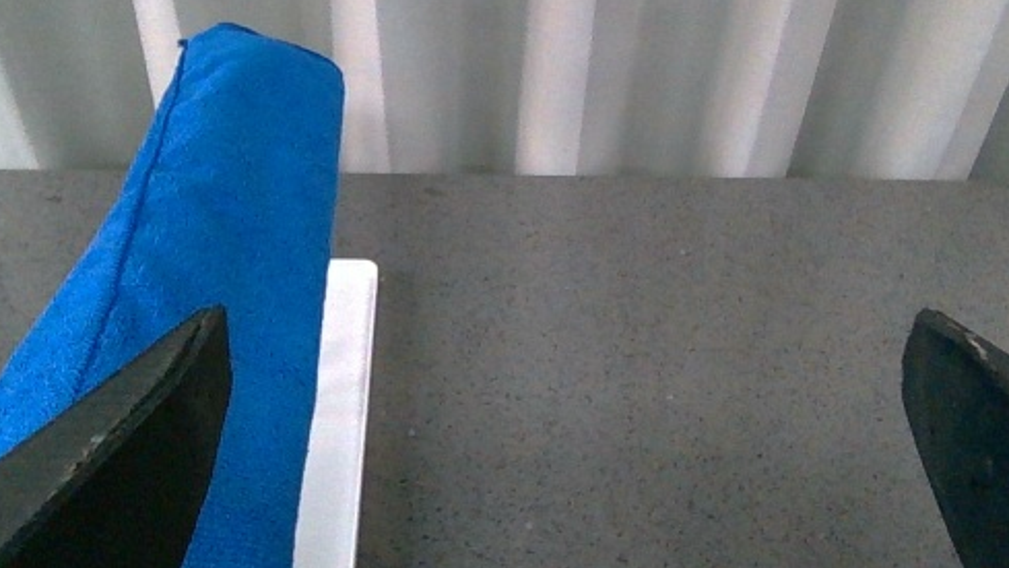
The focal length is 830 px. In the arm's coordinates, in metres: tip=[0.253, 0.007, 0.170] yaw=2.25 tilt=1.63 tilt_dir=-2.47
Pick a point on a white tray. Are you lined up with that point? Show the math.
White tray: pixel (331, 478)
Spot straight below the gripper: below the image
Error right in the image ≈ -0.077 m
Error up in the image ≈ 0.219 m
Image right, in the arm's axes = (cos(yaw), sin(yaw)) = (cos(2.25), sin(2.25)) = (-0.628, 0.778)
Image up, in the arm's axes = (-sin(yaw), cos(yaw)) = (-0.778, -0.628)
Move = error right × image right + error up × image up = -0.077 × (-0.628, 0.778) + 0.219 × (-0.778, -0.628) = (-0.122, -0.197) m
Target = tip + move = (0.253, 0.007) + (-0.122, -0.197) = (0.131, -0.190) m
Length of the move = √((-0.122)² + (-0.197)²) = 0.232 m
Lined up (within 0.02 m)? 0.232 ≥ 0.02, so no
